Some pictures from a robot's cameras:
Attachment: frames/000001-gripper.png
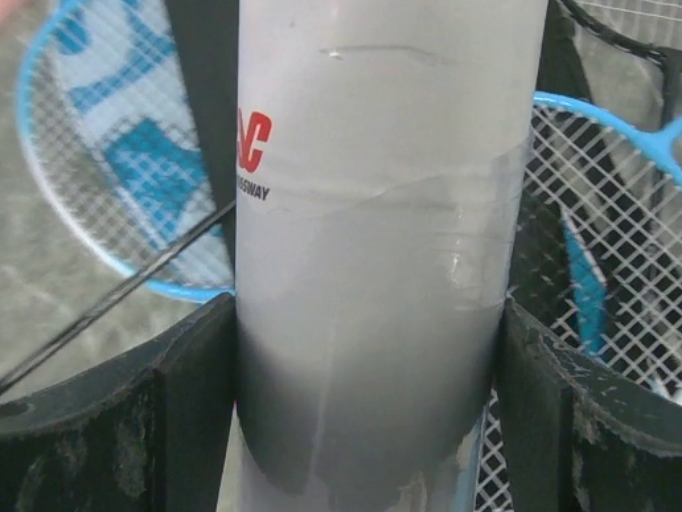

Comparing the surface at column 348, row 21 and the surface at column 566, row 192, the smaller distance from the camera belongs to the surface at column 348, row 21.
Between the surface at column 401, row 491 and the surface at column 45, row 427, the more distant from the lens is the surface at column 401, row 491.
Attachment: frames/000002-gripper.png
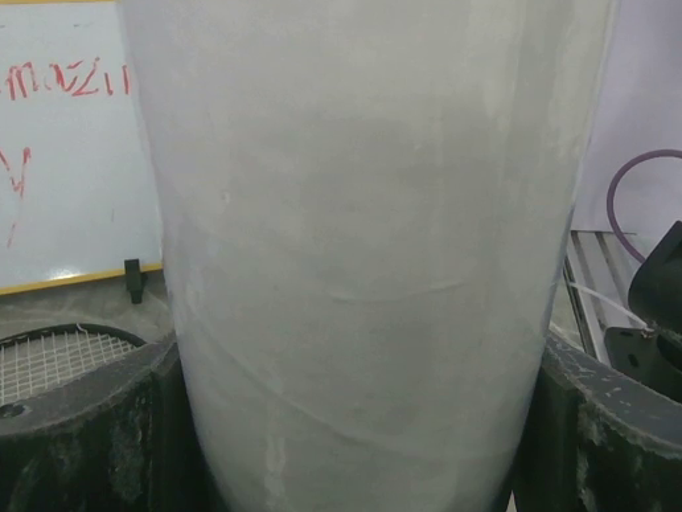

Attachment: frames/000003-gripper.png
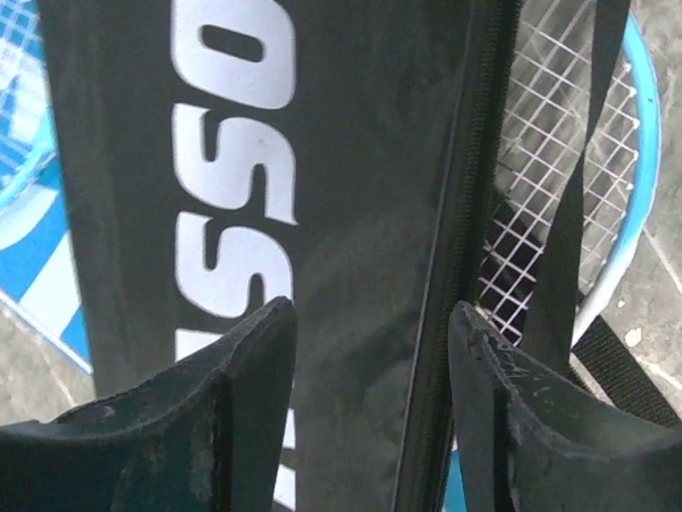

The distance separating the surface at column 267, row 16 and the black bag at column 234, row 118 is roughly 4 centimetres.
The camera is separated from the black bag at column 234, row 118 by 22 centimetres.
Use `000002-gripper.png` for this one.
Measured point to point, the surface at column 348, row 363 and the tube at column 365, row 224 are 2 centimetres apart.
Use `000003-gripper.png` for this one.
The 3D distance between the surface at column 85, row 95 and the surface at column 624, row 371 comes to 25 centimetres.
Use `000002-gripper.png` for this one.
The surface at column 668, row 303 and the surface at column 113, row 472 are 35 centimetres apart.
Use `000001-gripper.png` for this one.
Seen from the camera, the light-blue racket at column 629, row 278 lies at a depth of 30 centimetres.
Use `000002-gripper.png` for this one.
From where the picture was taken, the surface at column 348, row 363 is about 7 centimetres away.
